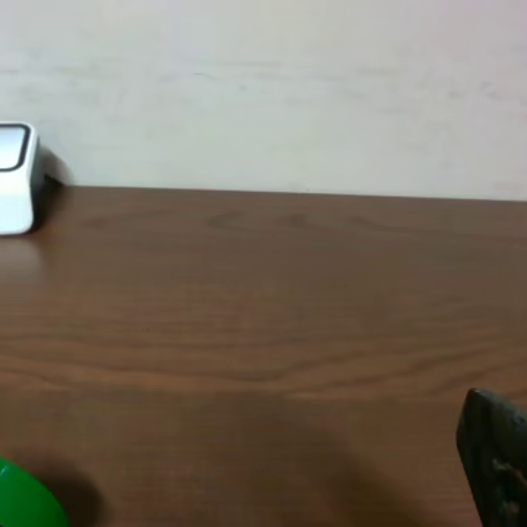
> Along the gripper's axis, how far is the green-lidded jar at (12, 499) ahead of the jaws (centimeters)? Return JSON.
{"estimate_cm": 6.1}
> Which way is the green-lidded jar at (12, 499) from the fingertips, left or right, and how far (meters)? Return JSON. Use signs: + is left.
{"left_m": 0.080}
